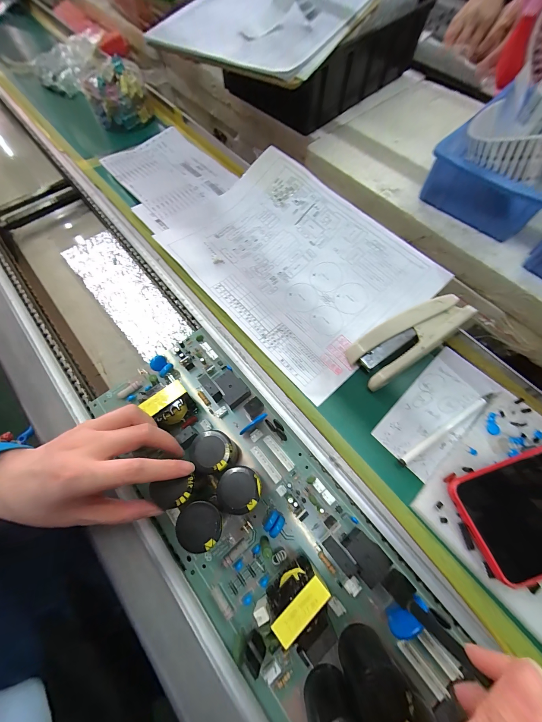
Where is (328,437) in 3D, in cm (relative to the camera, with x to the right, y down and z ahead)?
(5.5, 7.4, 25.7)

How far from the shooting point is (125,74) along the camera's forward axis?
51.8cm

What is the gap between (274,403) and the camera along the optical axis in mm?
280

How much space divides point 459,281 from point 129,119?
0.633 metres

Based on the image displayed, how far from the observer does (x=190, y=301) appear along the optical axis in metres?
0.324

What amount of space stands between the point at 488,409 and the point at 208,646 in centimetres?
32.2

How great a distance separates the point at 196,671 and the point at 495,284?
0.463 meters

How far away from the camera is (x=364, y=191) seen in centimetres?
36.0

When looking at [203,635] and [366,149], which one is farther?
[366,149]

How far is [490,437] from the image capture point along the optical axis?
0.832ft

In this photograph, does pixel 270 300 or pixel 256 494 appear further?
pixel 270 300

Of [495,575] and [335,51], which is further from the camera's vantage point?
[335,51]

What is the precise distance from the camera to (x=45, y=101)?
1.940 ft

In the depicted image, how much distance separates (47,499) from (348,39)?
594 millimetres

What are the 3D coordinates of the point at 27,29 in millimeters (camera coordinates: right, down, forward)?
(-704, -959, 772)

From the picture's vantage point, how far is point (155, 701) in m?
0.265

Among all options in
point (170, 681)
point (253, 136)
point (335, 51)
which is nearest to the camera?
point (170, 681)

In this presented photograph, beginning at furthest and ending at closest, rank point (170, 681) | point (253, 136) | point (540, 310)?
point (253, 136)
point (540, 310)
point (170, 681)

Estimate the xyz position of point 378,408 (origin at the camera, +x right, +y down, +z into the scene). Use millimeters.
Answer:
(111, 49, 275)

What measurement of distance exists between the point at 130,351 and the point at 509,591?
0.504m

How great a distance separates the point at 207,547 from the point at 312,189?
1.297 feet

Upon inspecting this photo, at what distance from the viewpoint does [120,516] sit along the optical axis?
20.0 cm

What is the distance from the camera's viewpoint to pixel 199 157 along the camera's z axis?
0.447 meters
